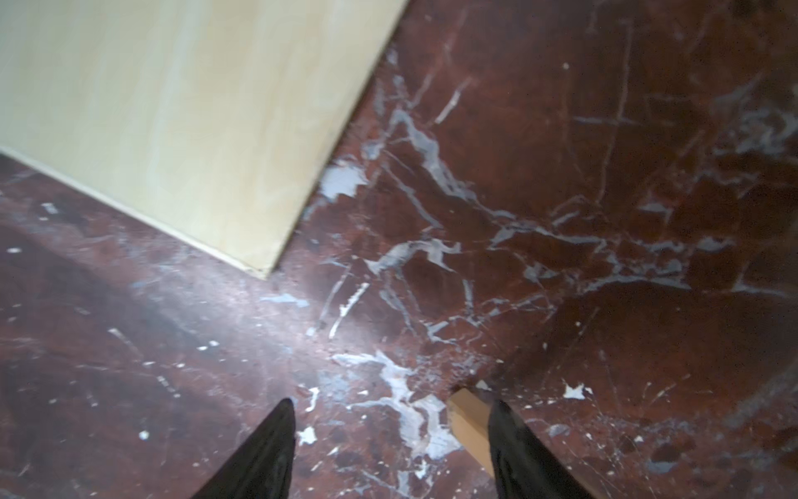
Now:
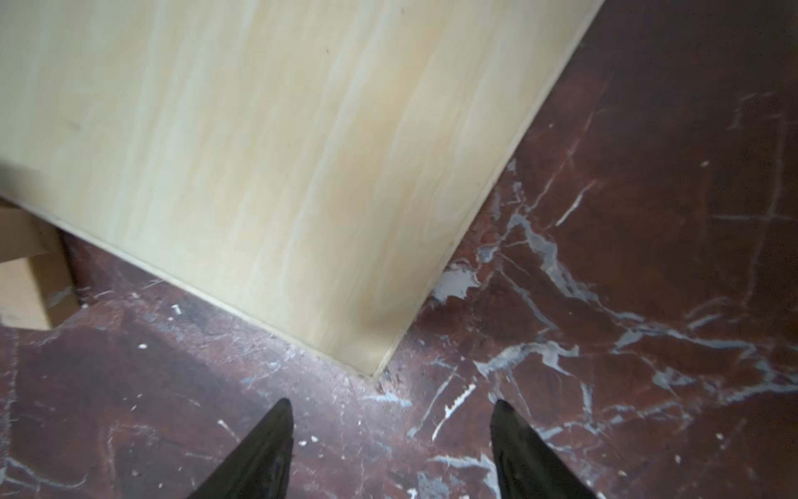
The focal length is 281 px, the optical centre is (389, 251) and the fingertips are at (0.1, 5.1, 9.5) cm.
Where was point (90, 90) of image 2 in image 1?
out of view
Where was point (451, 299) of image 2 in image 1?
[341, 197]
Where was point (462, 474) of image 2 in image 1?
[360, 370]
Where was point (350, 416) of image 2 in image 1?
[248, 319]
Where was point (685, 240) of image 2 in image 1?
[550, 141]
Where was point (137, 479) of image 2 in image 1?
[25, 395]
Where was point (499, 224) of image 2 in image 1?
[383, 120]
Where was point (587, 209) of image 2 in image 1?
[464, 107]
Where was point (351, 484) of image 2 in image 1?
[254, 386]
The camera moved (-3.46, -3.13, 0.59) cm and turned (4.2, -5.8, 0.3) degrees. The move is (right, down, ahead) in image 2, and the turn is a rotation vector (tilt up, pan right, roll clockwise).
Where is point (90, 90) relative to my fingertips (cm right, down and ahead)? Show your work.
Same point in image 1: out of view, so can't triangulate
Depth by eye ≈ 8.9 cm
Right of the camera ≈ -9.5 cm
Down from the camera ≈ -4.8 cm
Offset = (right, down, depth) - fingertips = (-9.5, -4.8, 8.9) - (0.1, 5.1, 9.5) = (-9.6, -9.9, -0.6) cm
Between the fingers? no
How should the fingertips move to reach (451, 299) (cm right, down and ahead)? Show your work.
Same point in image 1: (341, 197)
Lens distortion: small
Corrected for the turn = (341, 197) rotated by (-4.2, 5.8, -0.3) degrees = (370, 219)
Disparity in x = 370 - 451 = -81 px
Pixels from centre = 370 - 389 = -19 px
Depth = (focal length × move right - pixels from centre × move ahead) / disparity = (281 × (-3.46) - (-19) × 0.59) / (-81) = (-972.26 - (-11.21)) / (-81) = -961.05 / (-81) = 11.9 cm
Right of the camera = (x - centre x) × depth / focal length = (451 - 389) × 11.9 / 281 = 2.6 cm
Down from the camera = (y - centre y) × depth / focal length = (299 - 251) × 11.9 / 281 = 2.0 cm
Offset = (right, down, depth) - fingertips = (2.6, 2.0, 11.9) - (0.1, 5.1, 9.5) = (2.5, -3.1, 2.4) cm
Between the fingers? no
